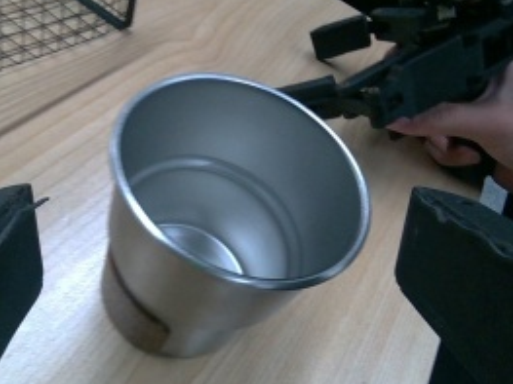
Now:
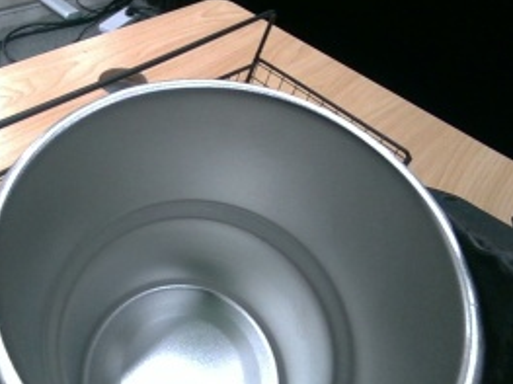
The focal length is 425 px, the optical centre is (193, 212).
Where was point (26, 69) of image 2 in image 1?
out of view
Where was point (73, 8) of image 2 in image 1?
out of view
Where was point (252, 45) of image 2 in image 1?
out of view
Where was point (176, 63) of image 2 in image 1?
out of view
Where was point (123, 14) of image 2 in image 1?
out of view
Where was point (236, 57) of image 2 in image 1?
out of view
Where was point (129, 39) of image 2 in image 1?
out of view
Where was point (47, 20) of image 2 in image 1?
out of view
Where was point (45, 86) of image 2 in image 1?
out of view
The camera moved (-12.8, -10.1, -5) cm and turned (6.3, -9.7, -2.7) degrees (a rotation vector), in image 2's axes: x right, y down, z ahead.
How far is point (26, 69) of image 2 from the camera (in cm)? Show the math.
Same point in image 1: out of view, so can't triangulate
Depth by eye ≈ 42.1 cm
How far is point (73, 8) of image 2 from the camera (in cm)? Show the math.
Same point in image 1: out of view, so can't triangulate
Depth by eye ≈ 174.7 cm
